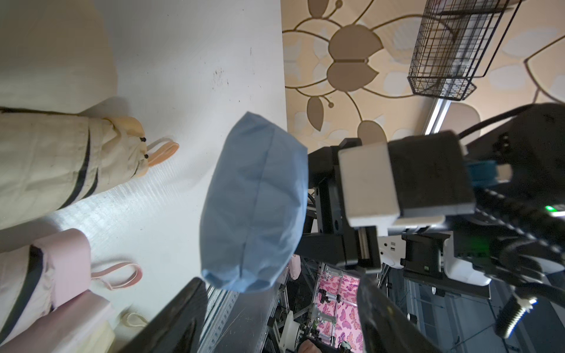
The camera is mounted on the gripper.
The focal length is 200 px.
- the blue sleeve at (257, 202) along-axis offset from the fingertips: 0.3 in
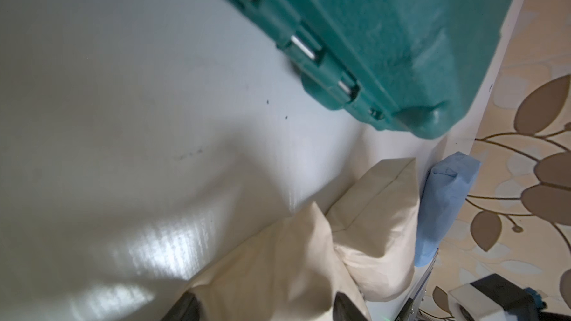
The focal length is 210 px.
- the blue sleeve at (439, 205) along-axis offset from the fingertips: 7.3 in
